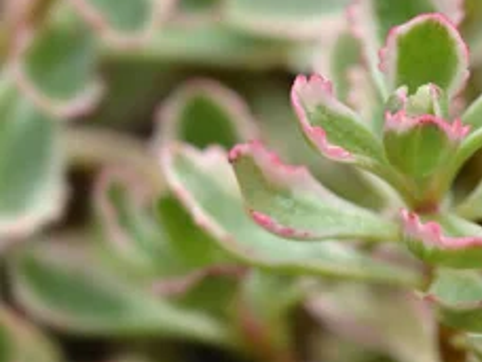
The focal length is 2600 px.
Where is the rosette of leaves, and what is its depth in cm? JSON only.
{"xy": [442, 174], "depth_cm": 21.5}
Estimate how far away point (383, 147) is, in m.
0.212
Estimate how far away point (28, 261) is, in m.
0.267
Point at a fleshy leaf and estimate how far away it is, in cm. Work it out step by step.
Location: (98, 297)
Endpoints: (11, 267), (218, 339)
Apparent span = √((218 - 11)² + (339 - 267)²) = 219 px
True span ≈ 2.2 cm
Depth = focal length · true span / apparent span = 2600 · 2.2 / 219 = 26.1 cm
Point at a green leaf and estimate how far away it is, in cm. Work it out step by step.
Location: (246, 236)
Endpoints: (163, 170), (413, 284)
Apparent span = √((413 - 163)² + (284 - 170)²) = 275 px
True span ≈ 2.4 cm
Depth = focal length · true span / apparent span = 2600 · 2.4 / 275 = 22.7 cm
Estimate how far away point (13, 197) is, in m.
0.260
